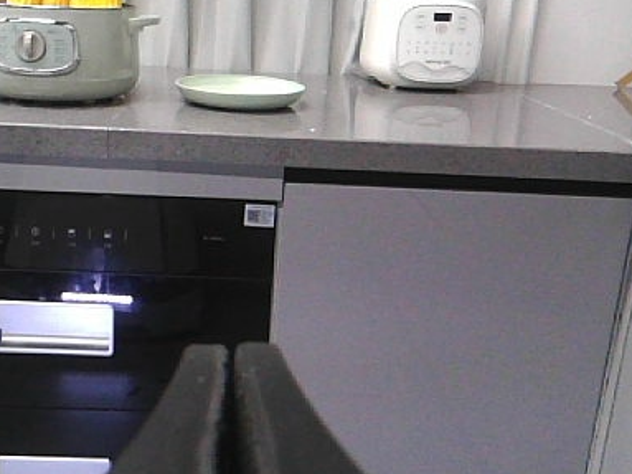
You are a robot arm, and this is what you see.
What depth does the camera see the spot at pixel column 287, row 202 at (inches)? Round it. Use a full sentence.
From the lens, the spot at pixel column 287, row 202 is about 42 in away.
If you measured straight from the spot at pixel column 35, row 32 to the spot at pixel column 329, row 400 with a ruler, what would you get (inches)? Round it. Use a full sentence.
The segment joining the spot at pixel column 35, row 32 and the spot at pixel column 329, row 400 has a length of 25 in.
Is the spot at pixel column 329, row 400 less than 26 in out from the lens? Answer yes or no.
no
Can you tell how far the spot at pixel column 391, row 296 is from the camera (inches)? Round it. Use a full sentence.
From where the picture was taken, the spot at pixel column 391, row 296 is about 44 in away.
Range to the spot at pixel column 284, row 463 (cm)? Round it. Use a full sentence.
The spot at pixel column 284, row 463 sits 9 cm from the camera.
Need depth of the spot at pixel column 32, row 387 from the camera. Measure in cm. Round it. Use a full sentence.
The spot at pixel column 32, row 387 has a depth from the camera of 112 cm.
